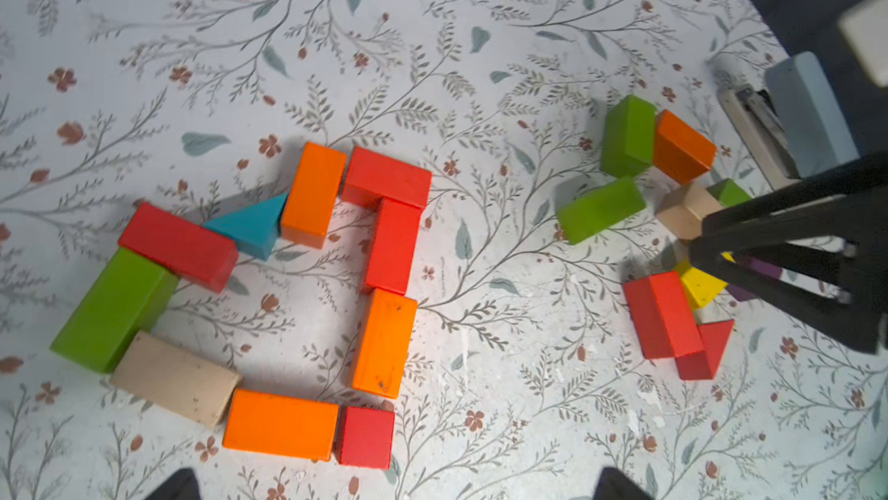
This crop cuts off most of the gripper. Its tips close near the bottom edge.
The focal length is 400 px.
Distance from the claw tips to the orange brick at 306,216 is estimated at 19.0cm.
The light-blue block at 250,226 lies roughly 19.2cm from the fingertips.
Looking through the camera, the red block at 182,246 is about 23.8cm away.
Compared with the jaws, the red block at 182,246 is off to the left.
